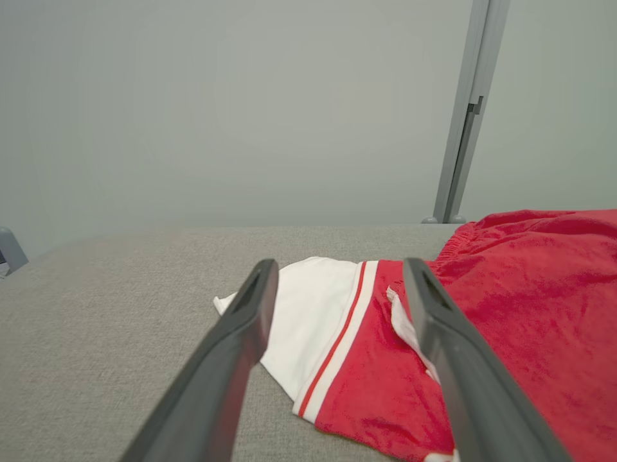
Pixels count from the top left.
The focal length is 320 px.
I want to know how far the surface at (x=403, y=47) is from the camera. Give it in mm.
It's 553 millimetres away.
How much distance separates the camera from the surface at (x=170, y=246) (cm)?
Estimated at 39.3 centimetres.
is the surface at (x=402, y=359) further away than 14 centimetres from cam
yes
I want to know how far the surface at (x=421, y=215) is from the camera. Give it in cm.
Its depth is about 71.7 centimetres.
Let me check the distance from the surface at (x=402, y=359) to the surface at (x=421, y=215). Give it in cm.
Best guess: 56.5 centimetres.
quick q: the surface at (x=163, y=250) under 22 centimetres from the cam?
no
